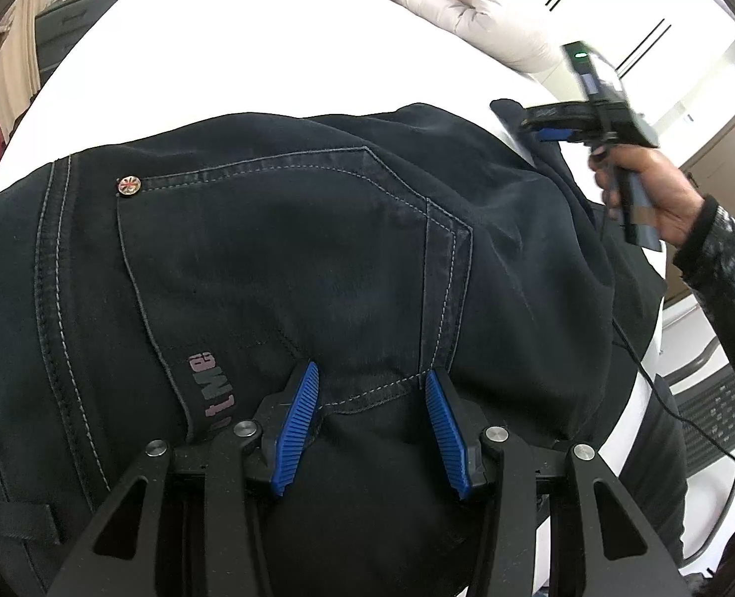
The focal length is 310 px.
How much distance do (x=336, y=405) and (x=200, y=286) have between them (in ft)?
0.24

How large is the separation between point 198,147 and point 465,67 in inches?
25.39

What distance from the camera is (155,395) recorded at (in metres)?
0.09

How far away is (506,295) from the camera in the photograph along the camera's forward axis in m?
0.15

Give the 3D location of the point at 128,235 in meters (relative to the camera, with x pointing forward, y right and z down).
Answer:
(0.099, -0.100, -0.027)

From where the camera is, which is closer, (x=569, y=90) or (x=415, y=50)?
(x=415, y=50)

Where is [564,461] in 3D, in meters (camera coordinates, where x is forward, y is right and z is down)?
(0.066, 0.056, 0.047)

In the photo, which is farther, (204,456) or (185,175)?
(185,175)

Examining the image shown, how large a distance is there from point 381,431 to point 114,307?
11.9 cm

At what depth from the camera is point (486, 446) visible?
0.241 ft

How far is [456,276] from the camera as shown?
0.15m

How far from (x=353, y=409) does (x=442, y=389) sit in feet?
0.13

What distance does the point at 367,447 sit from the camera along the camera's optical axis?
11.2cm

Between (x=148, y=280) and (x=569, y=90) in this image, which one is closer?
(x=148, y=280)

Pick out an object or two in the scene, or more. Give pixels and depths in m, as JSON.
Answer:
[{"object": "dark denim pants", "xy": [280, 254], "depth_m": 0.129}]

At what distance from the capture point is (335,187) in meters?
0.14

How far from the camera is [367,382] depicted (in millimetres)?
128

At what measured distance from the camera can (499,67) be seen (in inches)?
28.79
